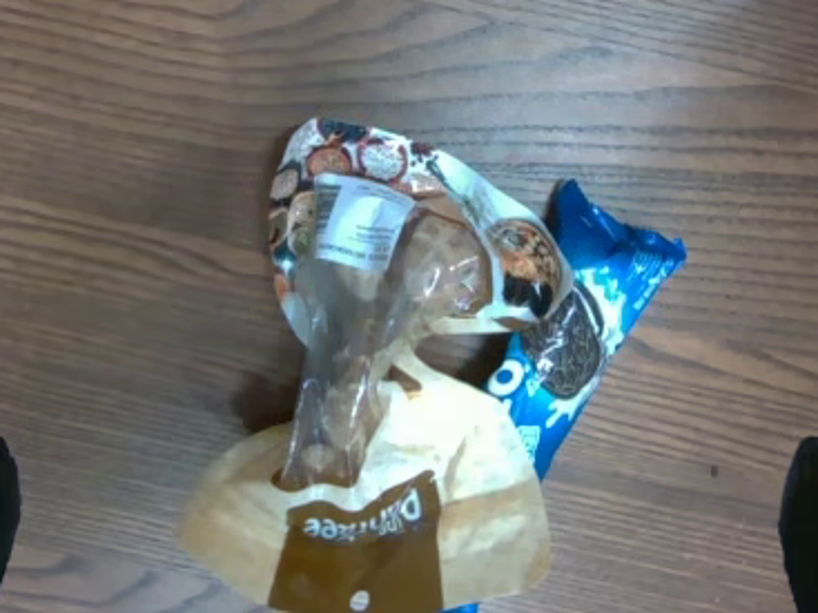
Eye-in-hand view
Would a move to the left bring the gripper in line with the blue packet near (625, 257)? no
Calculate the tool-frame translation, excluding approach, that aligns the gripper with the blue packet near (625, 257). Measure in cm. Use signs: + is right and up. 9.8, -7.2
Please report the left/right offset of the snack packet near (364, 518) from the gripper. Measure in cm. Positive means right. -0.9
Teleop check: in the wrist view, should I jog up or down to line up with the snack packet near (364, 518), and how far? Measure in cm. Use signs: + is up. -16.2
